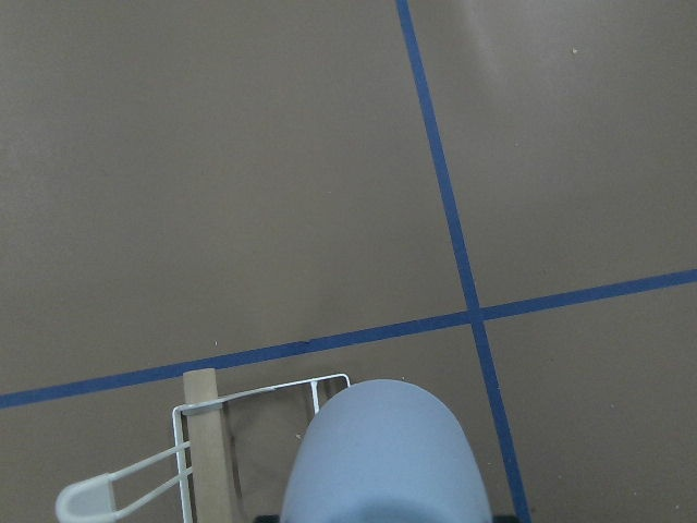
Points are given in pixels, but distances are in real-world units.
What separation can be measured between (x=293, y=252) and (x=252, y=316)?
6.1cm

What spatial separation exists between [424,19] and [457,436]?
40.0 cm

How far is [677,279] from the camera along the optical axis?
402 millimetres

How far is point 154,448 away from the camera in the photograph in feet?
1.24

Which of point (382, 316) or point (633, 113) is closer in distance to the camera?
point (382, 316)

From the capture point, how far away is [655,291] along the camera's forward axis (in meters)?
0.40

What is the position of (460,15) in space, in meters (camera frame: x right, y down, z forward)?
(0.100, -0.222, 0.453)

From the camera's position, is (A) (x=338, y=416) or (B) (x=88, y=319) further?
(B) (x=88, y=319)

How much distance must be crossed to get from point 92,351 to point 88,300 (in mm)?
41

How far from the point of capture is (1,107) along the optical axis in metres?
0.44

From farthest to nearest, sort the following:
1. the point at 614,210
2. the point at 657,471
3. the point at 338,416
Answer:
the point at 614,210
the point at 657,471
the point at 338,416

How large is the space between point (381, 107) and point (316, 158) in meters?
0.07

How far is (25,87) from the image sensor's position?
443mm

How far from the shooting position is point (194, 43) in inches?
17.74

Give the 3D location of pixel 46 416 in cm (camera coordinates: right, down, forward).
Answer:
(-23.0, 11.7, 38.4)

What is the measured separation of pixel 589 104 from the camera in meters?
0.43

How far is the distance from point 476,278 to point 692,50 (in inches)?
11.32

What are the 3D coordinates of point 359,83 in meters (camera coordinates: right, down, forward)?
(0.010, -0.157, 0.440)

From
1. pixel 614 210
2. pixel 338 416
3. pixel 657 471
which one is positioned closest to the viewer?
pixel 338 416

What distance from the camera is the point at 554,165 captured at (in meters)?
0.42

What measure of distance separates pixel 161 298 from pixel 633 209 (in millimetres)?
389

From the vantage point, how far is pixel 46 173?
426 millimetres

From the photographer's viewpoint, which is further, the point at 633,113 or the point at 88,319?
the point at 633,113
